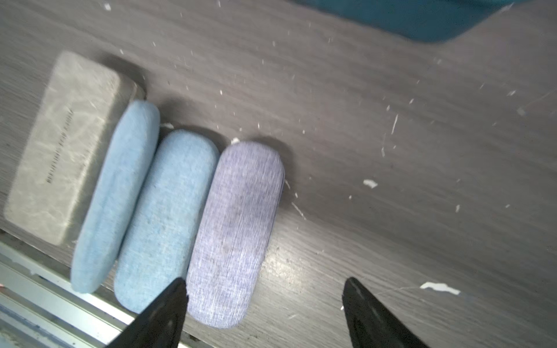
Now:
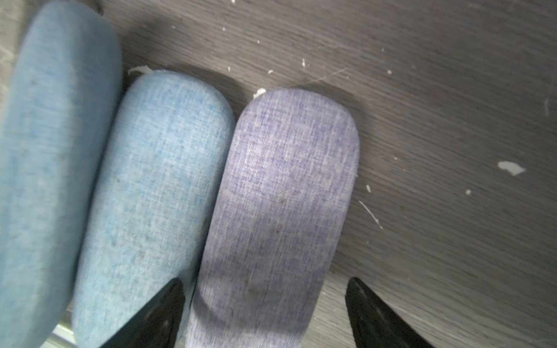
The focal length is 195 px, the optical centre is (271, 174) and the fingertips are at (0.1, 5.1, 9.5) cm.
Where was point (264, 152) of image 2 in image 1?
[232, 172]
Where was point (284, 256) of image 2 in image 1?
[242, 228]
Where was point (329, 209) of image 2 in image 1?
[267, 202]
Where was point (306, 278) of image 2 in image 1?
[255, 241]
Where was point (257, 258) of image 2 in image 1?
[228, 228]
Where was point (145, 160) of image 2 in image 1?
[170, 176]
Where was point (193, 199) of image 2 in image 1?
[194, 196]
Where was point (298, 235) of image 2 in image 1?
[250, 217]
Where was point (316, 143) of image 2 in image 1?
[258, 168]
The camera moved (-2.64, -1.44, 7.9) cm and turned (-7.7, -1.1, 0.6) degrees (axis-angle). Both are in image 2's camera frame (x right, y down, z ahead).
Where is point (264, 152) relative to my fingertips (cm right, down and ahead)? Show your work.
In image 1: (232, 172)
Lens distortion: small
Without the rotation = (232, 172) rotated by (7.7, 1.1, -0.6) degrees = (235, 146)
Parallax in x = 235 - 264 = -29 px
Pixels from centre = 235 - 271 = -36 px
Depth = (focal length * move right - pixels from centre * move ahead) / parallax = (195 * (-2.64) - (-36) * 7.9) / (-29) = (-514.8 - (-284.4)) / (-29) = -230.4 / (-29) = 7.9 cm
Right of the camera = (x - centre x) * depth / focal length = (264 - 271) * 7.9 / 195 = -0.3 cm
Down from the camera = (y - centre y) * depth / focal length = (152 - 174) * 7.9 / 195 = -0.9 cm
From the fingertips = (right, down, depth) - fingertips = (-0.3, -0.9, 7.9) - (0.1, 5.1, 9.5) = (-0.4, -6.0, -1.6) cm
Between the fingers? no
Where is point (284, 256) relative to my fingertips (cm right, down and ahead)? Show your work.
In image 1: (242, 228)
Lens distortion: small
Without the rotation = (242, 228) rotated by (7.7, 1.1, -0.6) degrees = (247, 201)
Parallax in y = 201 - 256 = -55 px
Pixels from centre = 201 - 174 = 27 px
Depth = (focal length * move down - pixels from centre * move ahead) / parallax = (195 * (-1.44) - 27 * 7.9) / (-55) = (-280.8 - 213.3) / (-55) = -494.1 / (-55) = 9.0 cm
Right of the camera: about 0.6 cm
Down from the camera: about 3.5 cm
From the fingertips = (right, down, depth) - fingertips = (0.6, 3.5, 9.0) - (0.1, 5.1, 9.5) = (0.5, -1.6, -0.5) cm
Between the fingers? maybe
